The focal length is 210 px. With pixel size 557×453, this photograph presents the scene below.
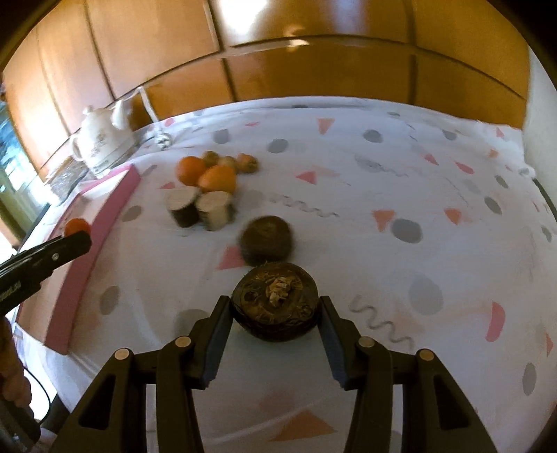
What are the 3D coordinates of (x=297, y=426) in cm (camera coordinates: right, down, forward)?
(1.3, 10.0, 8.4)

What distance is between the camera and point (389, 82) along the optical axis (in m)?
0.29

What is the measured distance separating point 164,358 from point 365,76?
49.2 centimetres

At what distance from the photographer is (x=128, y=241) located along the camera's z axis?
20.2 cm

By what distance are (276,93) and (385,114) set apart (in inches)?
8.85

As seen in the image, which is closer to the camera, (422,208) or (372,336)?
(372,336)

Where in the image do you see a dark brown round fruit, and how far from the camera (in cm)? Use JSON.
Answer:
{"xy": [274, 301], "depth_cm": 10.2}

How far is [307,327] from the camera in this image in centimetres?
10.3

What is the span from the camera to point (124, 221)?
0.23 metres

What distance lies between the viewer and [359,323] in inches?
4.77

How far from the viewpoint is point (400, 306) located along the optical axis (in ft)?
0.40

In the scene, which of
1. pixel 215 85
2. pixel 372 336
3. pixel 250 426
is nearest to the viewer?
pixel 250 426

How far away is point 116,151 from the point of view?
379 millimetres

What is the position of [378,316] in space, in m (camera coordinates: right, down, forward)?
(0.068, 0.048, 0.121)

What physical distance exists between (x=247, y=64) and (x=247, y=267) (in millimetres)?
425

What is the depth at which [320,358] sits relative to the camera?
0.11 meters

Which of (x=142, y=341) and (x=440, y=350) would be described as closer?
(x=440, y=350)

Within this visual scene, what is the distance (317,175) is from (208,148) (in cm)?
18.7
